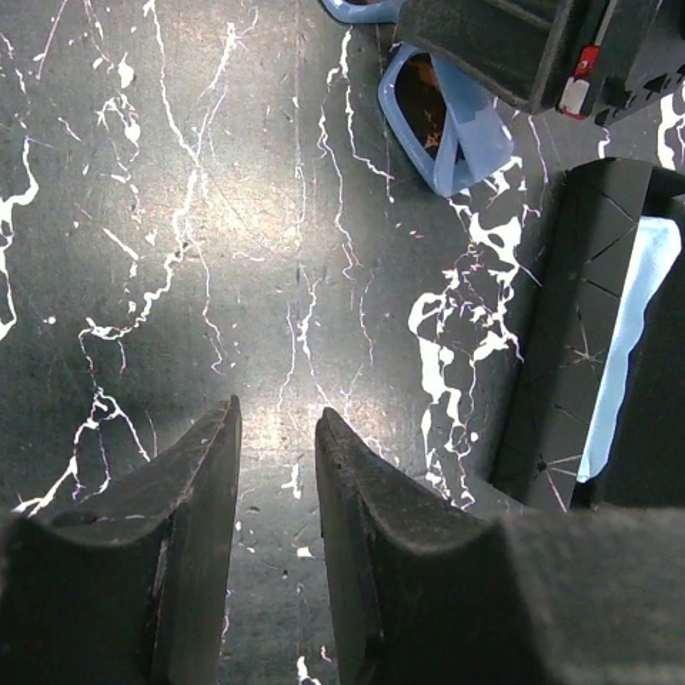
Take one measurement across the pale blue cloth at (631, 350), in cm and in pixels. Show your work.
Physical size ≈ 12.3 cm
Opposite edges: (604, 465), (664, 218)
Size in pixels = √((664 - 604)² + (465 - 218)²) = 254 px
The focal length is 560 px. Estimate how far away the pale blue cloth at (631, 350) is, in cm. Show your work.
Depth = focal length × physical size / size in pixels = 560 × 12.3 / 254 = 27.1 cm
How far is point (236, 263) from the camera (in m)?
0.237
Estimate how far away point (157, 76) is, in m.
0.223
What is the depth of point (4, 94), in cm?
21.1
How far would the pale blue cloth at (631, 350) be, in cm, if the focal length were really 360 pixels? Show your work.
Depth = focal length × physical size / size in pixels = 360 × 12.3 / 254 = 17.4 cm
